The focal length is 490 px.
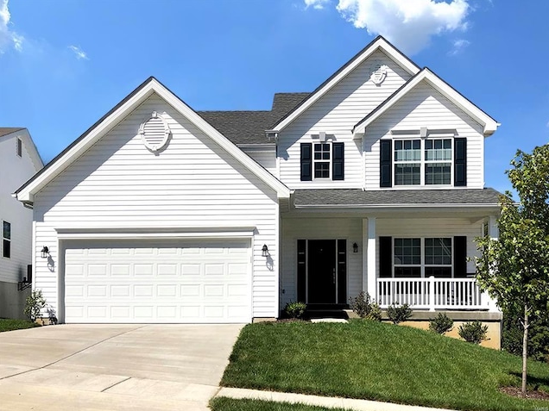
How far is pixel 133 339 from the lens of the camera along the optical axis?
35.8 feet

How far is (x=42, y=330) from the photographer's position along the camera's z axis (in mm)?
12193

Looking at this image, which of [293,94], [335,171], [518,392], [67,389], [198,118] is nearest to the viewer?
[67,389]

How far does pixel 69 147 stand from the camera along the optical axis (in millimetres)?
13329

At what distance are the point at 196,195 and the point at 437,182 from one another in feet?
25.8

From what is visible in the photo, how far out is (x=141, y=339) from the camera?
1081 cm

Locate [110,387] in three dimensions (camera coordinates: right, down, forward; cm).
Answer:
(-237, 264, 715)

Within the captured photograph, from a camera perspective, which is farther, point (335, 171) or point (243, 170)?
point (335, 171)

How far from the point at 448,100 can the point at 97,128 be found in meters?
10.9

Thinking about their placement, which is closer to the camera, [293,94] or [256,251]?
[256,251]

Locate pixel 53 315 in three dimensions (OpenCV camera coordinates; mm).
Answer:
(-5941, 2976, 13294)

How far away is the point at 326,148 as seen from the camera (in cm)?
1685

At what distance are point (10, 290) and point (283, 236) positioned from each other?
40.9 ft

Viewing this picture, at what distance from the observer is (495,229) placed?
1456 centimetres

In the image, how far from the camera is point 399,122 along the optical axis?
16.2 meters

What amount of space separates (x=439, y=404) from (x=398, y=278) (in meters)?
7.35

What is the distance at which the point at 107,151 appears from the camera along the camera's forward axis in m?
13.5

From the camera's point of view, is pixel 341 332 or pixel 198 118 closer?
pixel 341 332

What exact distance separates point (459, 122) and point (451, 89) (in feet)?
3.72

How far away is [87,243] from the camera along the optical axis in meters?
13.6

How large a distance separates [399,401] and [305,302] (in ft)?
29.9

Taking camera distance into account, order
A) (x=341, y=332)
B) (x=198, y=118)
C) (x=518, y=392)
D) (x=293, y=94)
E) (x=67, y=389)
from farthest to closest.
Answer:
(x=293, y=94), (x=198, y=118), (x=341, y=332), (x=518, y=392), (x=67, y=389)

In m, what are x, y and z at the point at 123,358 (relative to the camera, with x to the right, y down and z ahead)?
(-2.78, 2.80, 9.05)
